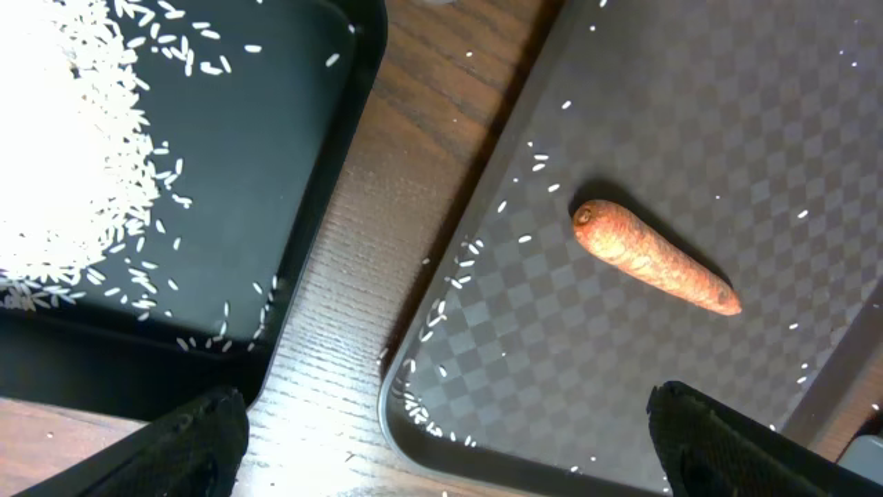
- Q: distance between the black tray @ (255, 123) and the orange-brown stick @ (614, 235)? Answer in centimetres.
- Around 16.7 centimetres, point to point.
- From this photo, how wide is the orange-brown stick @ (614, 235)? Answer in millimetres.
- Roughly 23 millimetres.
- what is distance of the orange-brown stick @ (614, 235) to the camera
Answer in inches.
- Roughly 8.3 inches from the viewpoint.
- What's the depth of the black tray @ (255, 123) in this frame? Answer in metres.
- It's roughly 0.187 metres from the lens.
